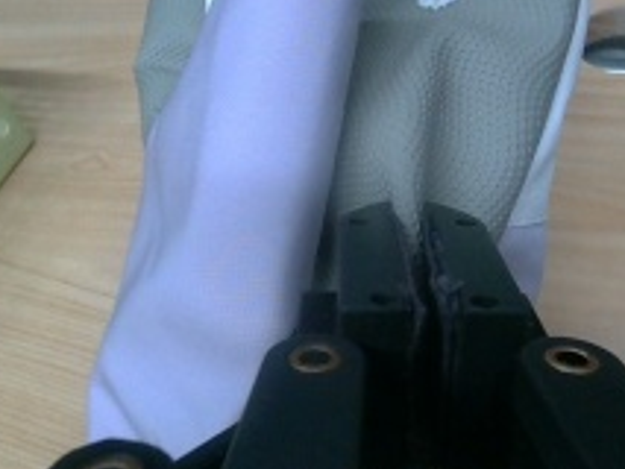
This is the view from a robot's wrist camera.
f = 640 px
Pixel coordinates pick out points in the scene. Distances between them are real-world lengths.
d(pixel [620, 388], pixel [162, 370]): 3.2 in
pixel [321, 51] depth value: 4.2 in
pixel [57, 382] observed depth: 9.7 in
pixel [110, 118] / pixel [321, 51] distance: 10.2 in
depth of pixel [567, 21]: 4.8 in
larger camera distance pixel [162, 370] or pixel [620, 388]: pixel [162, 370]
